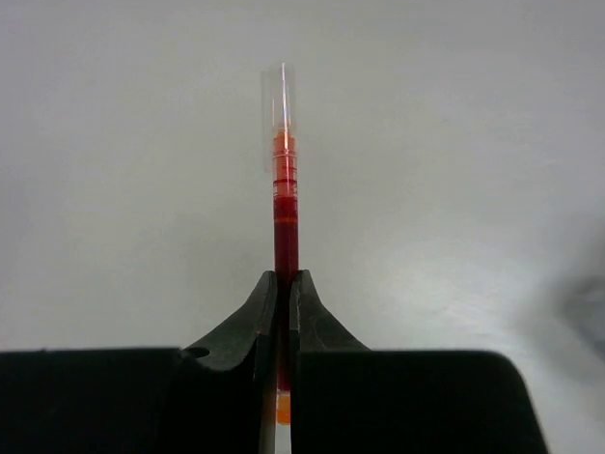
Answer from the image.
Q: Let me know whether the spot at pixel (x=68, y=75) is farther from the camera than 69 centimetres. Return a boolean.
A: false
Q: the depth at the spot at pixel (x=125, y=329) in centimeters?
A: Around 26.8 centimetres.
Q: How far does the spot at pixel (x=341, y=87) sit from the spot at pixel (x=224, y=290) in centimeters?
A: The distance is about 19.5 centimetres.
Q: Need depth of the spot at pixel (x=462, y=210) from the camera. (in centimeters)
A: It's 28.0 centimetres away.
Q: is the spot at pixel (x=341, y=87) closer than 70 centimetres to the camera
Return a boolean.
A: true
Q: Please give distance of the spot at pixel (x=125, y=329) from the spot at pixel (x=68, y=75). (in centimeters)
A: I'd say 25.3 centimetres.
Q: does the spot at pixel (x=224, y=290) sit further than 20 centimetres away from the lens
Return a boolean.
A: true
